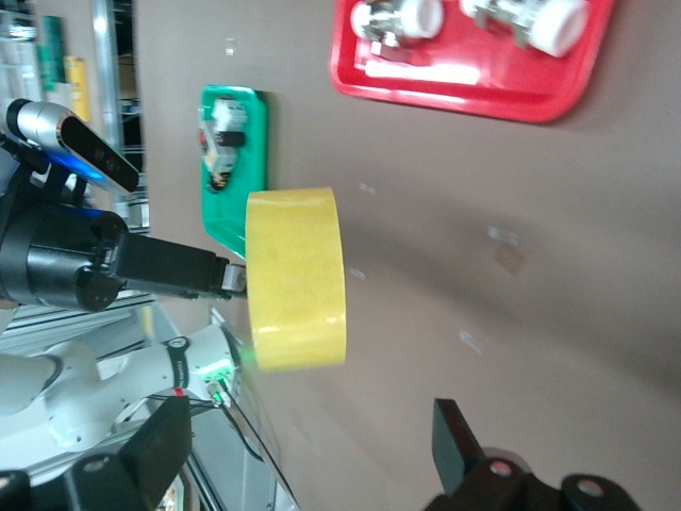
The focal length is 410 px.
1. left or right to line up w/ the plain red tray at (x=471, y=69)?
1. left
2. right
2. right
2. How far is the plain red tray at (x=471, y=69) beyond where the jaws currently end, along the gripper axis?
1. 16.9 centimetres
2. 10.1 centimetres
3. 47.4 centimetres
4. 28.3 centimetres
4. 28.3 centimetres
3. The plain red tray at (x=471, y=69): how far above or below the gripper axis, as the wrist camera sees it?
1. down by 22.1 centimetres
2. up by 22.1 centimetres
2. up by 22.1 centimetres
